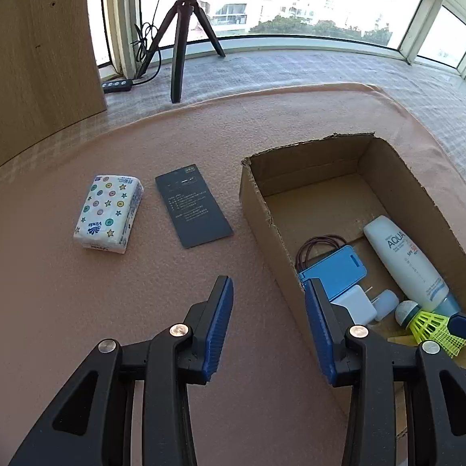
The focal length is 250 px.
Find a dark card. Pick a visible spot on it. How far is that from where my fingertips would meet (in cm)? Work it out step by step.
Where the fingertips would meet: at (268, 283), depth ≈ 13.1 cm
Dark card: at (193, 204), depth ≈ 24.6 cm
Forward = object depth − fingertip depth = 24.6 − 13.1 = 11.5 cm
Right of the fingertips ≈ -7.7 cm
Down from the fingertips ≈ -4.9 cm
Distance = √(forward² + right² + down²) = √(11.5² + (-7.7)² + (-4.9)²) = 14.7 cm
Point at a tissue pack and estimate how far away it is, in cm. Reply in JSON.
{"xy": [109, 214], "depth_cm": 19.6}
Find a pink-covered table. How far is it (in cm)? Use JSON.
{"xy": [67, 306], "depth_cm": 16.9}
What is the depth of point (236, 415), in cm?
15.6
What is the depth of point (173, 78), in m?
0.311
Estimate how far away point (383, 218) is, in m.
0.252
